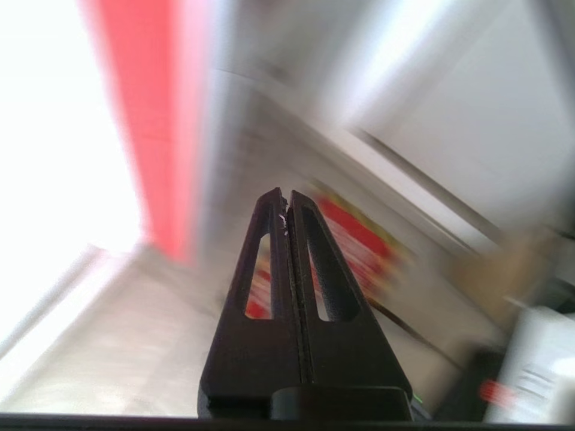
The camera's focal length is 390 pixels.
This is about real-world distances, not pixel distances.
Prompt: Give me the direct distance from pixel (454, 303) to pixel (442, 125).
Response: 67.2 centimeters

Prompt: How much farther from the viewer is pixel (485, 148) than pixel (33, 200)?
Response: 51.9 centimeters

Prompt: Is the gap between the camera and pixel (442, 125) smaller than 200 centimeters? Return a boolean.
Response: true

